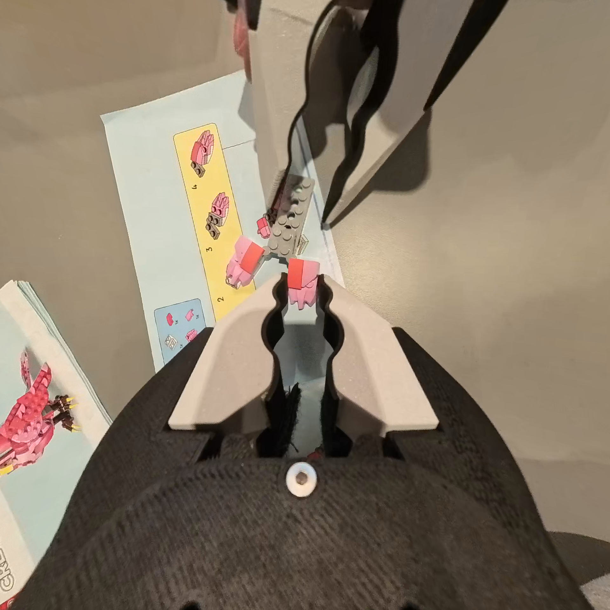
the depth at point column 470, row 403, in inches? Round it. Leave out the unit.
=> 3
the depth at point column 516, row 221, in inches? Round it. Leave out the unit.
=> 6
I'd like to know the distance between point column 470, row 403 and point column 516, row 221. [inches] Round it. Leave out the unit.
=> 5
